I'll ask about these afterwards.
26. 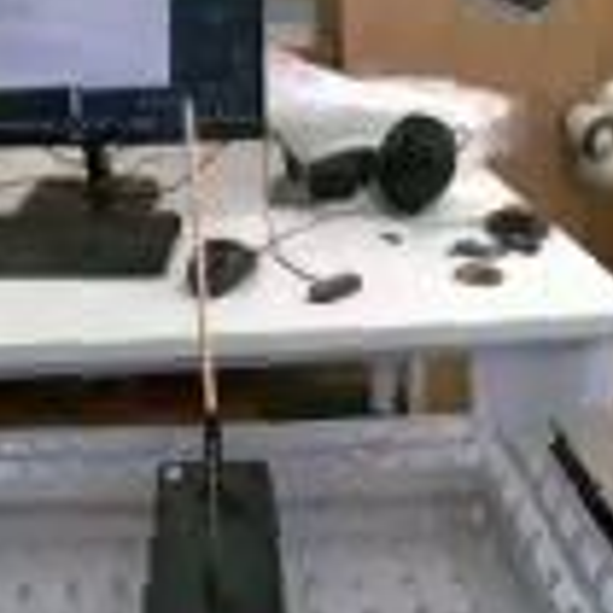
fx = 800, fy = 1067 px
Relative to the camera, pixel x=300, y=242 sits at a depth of 1.06 meters.
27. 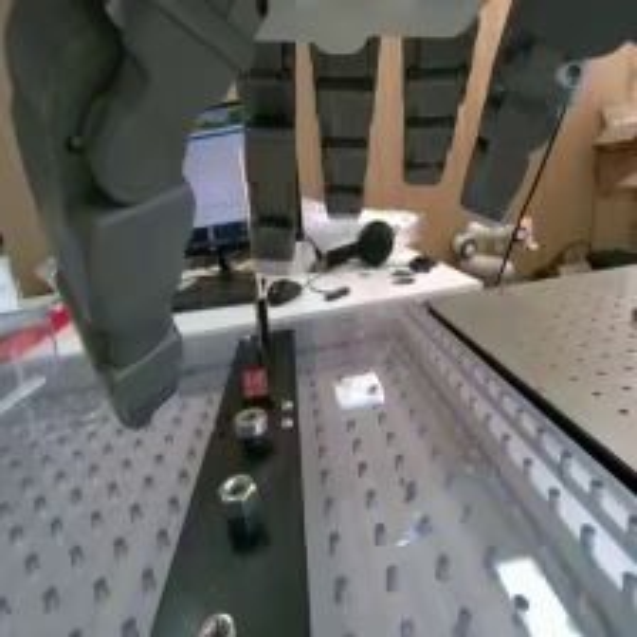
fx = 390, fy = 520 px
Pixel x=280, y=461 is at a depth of 0.26 meters.
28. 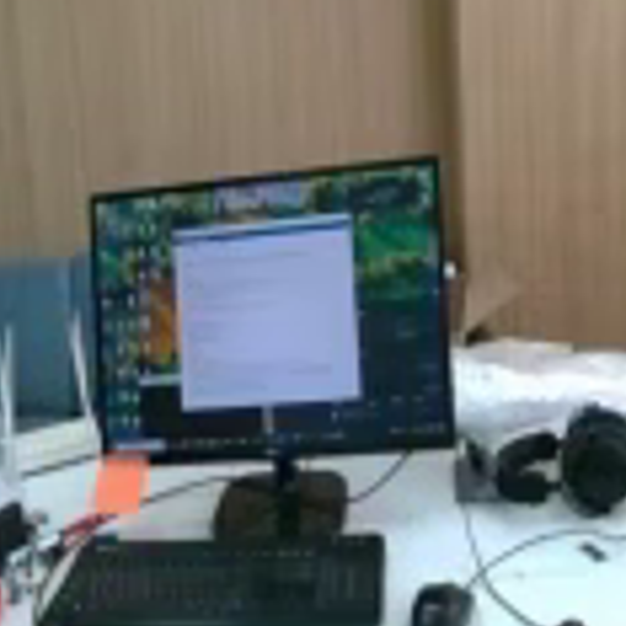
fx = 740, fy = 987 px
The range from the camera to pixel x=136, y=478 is 1.12 meters.
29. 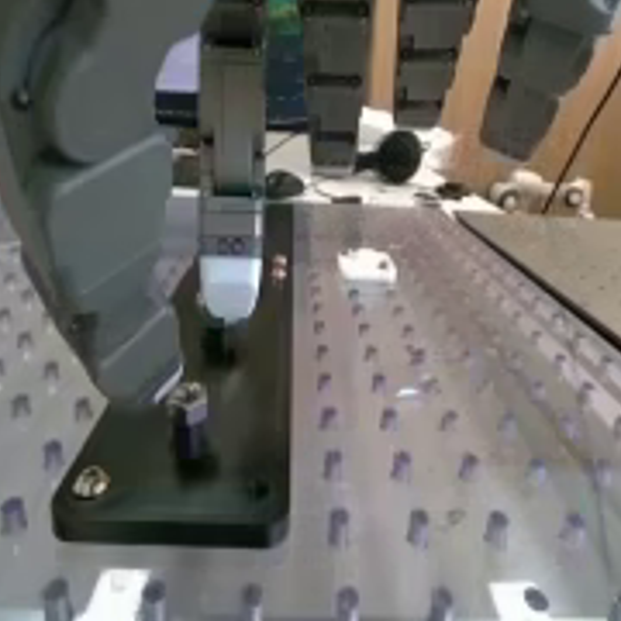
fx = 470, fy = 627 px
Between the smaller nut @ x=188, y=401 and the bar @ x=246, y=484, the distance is 0.03 meters.
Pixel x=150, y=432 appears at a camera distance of 0.16 meters.
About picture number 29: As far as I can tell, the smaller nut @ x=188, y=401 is 0.15 meters from the camera.
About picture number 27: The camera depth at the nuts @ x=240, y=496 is 0.21 meters.
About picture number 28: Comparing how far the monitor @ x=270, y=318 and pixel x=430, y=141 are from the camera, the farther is pixel x=430, y=141.
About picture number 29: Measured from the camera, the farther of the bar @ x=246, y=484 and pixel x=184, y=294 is pixel x=184, y=294.
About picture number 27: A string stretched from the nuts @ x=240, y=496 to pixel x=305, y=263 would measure 1.12 meters.
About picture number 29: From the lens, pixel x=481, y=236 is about 0.47 meters away.
